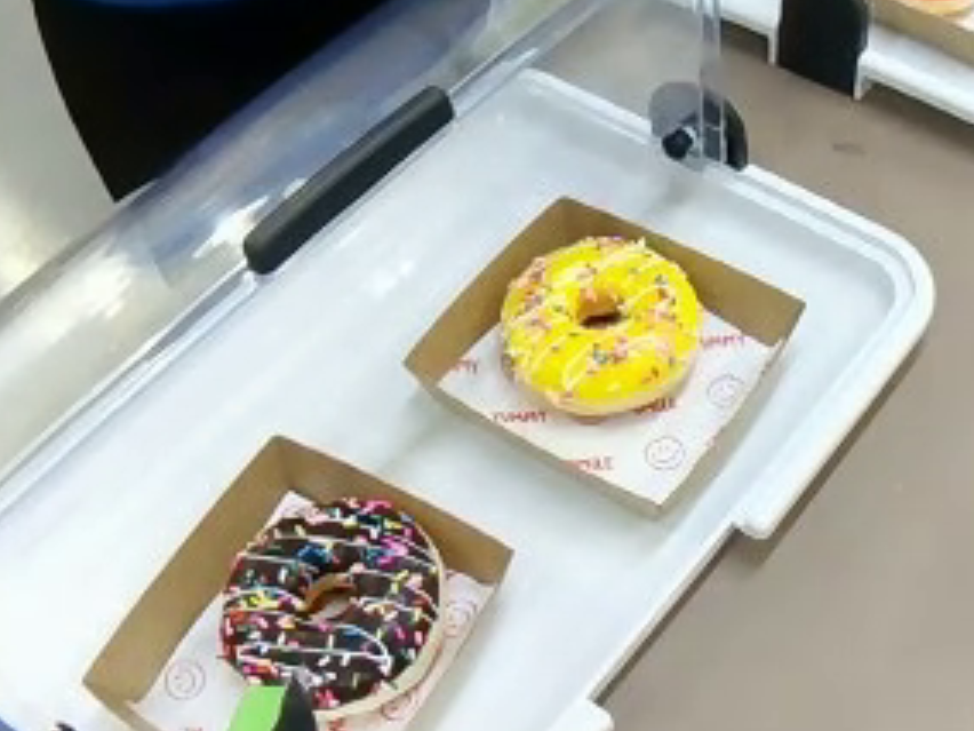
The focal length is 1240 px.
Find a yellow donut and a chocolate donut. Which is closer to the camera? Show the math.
Yellow donut: pixel (601, 320), depth: about 58.4 cm
Chocolate donut: pixel (334, 595), depth: about 47.6 cm
Compare the depths: 47.6 < 58.4
Answer: chocolate donut
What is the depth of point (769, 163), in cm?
68.0
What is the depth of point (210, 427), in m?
0.575
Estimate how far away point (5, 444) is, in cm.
51.0
